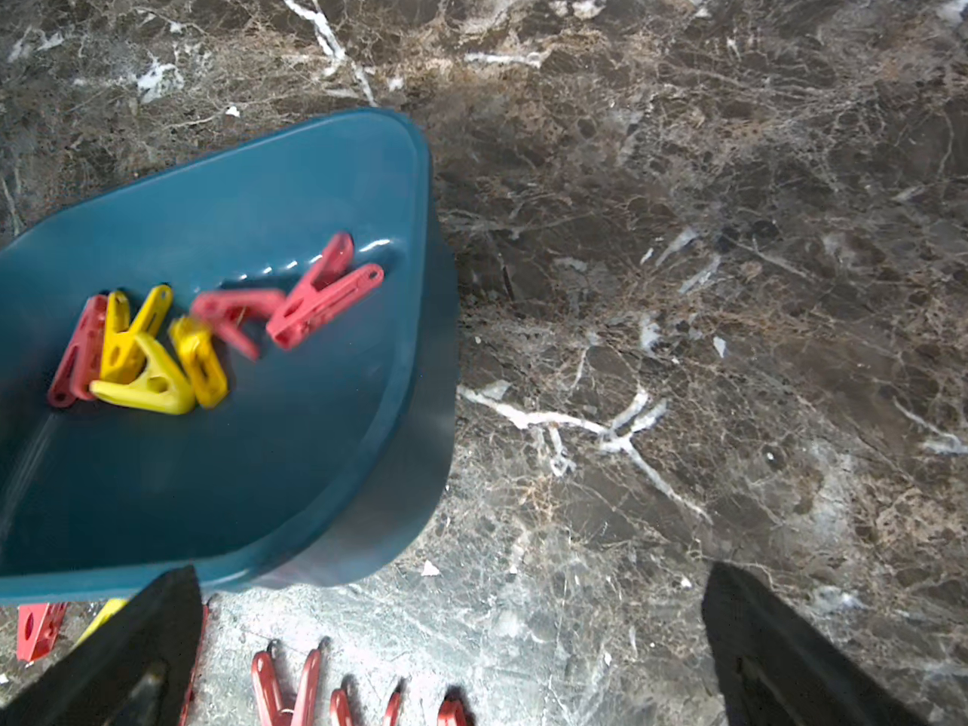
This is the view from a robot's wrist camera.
Prompt: Right or left: which way to slide the gripper toward the yellow clothespin at x=191, y=336?
Response: left

Prompt: Tell me the along-axis distance from the gripper's tips to the yellow clothespin at x=191, y=336. (in centimeters) Just the number.
Response: 14.6

Prompt: Is the red clothespin at x=326, y=292 within 2 centimeters of the gripper's line of approach? Answer yes or no.
Response: no

Prompt: How far should the end effector advance along its axis to be level with the red clothespin at x=326, y=292 (centimeters)? Just the number.
Response: 14.2

